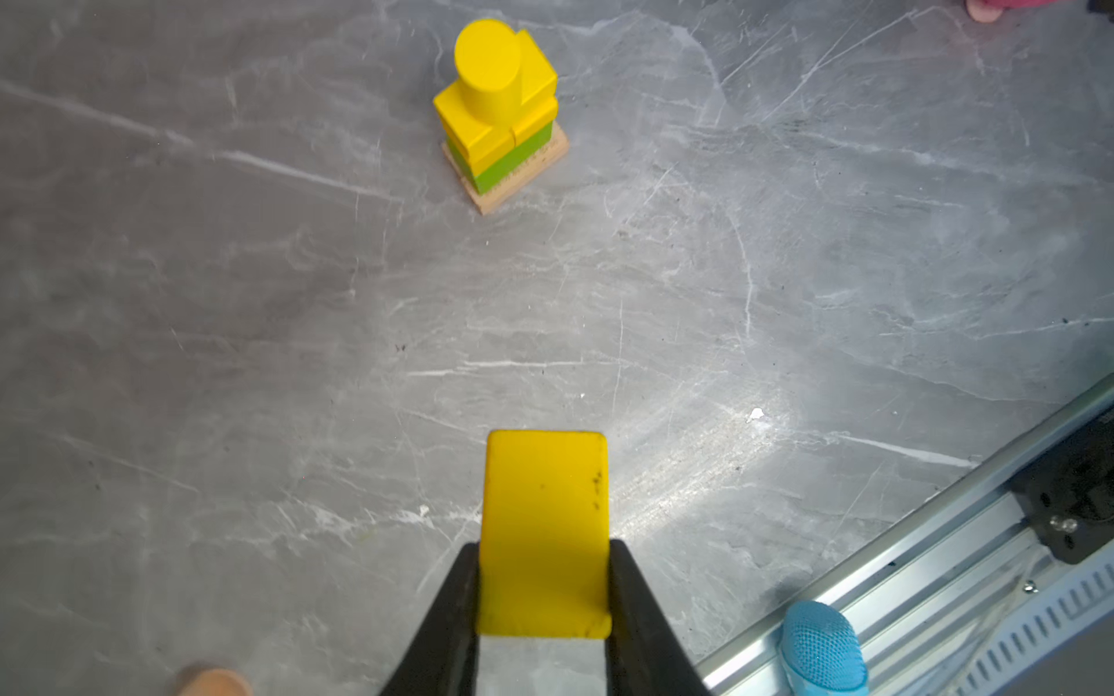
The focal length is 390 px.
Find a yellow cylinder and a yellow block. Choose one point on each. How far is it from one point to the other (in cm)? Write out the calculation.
Yellow cylinder: at (489, 54), depth ≈ 17.6 cm
Yellow block: at (543, 532), depth ≈ 8.6 cm
Difference across the image ≈ 16.3 cm
Depth difference = 17.6 - 8.6 = 9.0 cm
Straight-line distance = sqrt(difference across the image^2 + depth difference^2) = sqrt(16.3^2 + 9.0^2) = 18.6 cm
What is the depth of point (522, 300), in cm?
27.9
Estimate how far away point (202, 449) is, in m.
0.273
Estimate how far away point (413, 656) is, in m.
0.062
